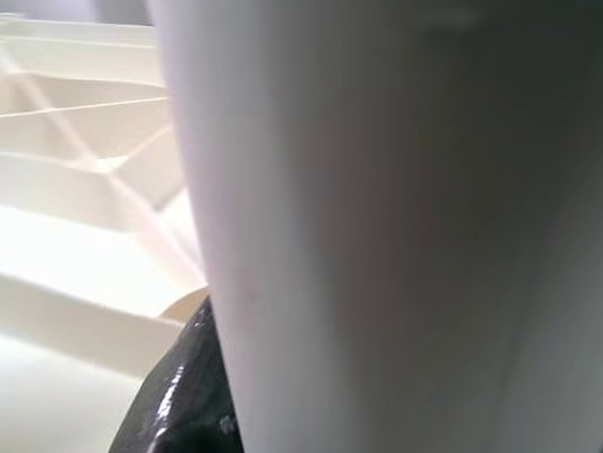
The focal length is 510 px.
Input: Say how far the spot at (237, 429) is from the spot at (410, 123). [cm] No need to be exact.
Output: ~4 centimetres.
Input: Give me the direct distance from the spot at (561, 100) to the spot at (601, 270). [cm] No need to be exact.
Output: ~2 centimetres.
Input: Can you estimate how far the spot at (290, 70) is from the spot at (507, 94) (cm)? No need to be exact.
Output: ~2 centimetres.
Input: Less than 4.1 centimetres between the lens and the spot at (601, 270)?
Output: No.
Input: Looking at this photo, what's the depth of the spot at (237, 429) (cm)? No need to be exact.
Output: ~6 centimetres.
Input: What is the distance between the camera and the spot at (561, 100) (cm)? No need to be exact.
Output: ~4 centimetres.
Input: Find the distance between the spot at (546, 86) and the camera. [cm] No need to be exact.
Output: ~4 centimetres.
